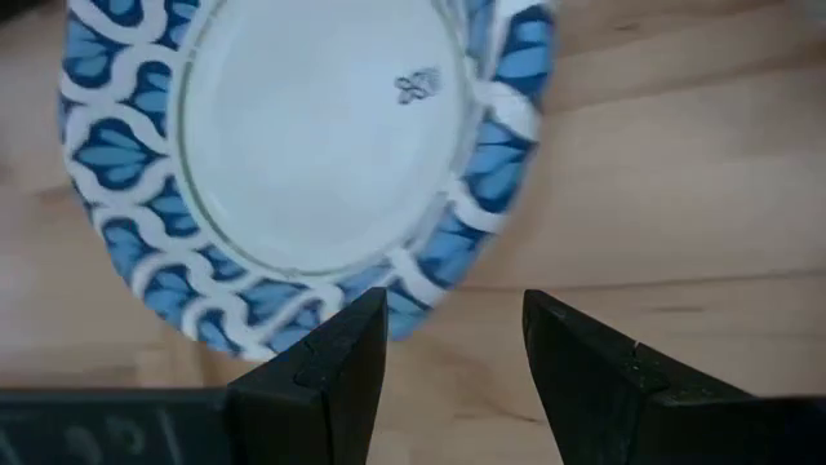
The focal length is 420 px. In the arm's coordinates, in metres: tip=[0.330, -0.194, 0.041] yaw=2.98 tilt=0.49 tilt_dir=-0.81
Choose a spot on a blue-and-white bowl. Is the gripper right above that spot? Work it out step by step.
Blue-and-white bowl: pixel (303, 142)
Going straight down, the gripper lands at: (503, 274)
Error right in the picture ≈ -0.080 m
Error up in the picture ≈ 0.052 m
Picture right, in the arm's axes = (cos(yaw), sin(yaw)) = (cos(2.98), sin(2.98)) = (-0.987, 0.161)
Picture up, in the arm's axes = (-sin(yaw), cos(yaw)) = (-0.161, -0.987)
Move = error right * picture right + error up * picture up = -0.080 * (-0.987, 0.161) + 0.052 * (-0.161, -0.987) = (0.071, -0.064) m
New position = tip + move = (0.330, -0.194) + (0.071, -0.064) = (0.401, -0.258) m
Length of the move = sqrt(0.071^2 + (-0.064)^2) = 0.096 m
Lined up (within 0.02 m)? 0.096 >= 0.02, so no
